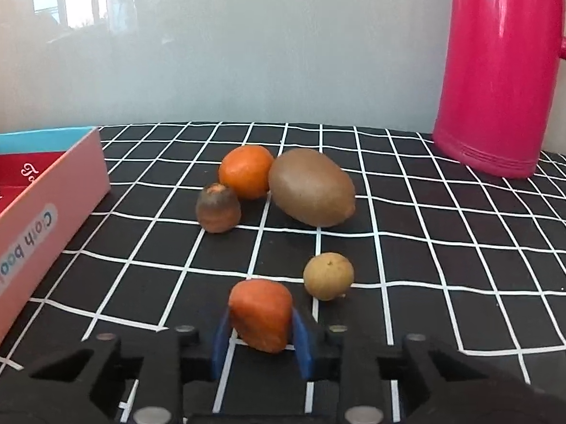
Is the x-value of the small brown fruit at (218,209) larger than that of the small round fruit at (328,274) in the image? no
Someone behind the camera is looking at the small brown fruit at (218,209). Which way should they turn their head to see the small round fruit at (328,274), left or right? right
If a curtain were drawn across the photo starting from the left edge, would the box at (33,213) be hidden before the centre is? yes
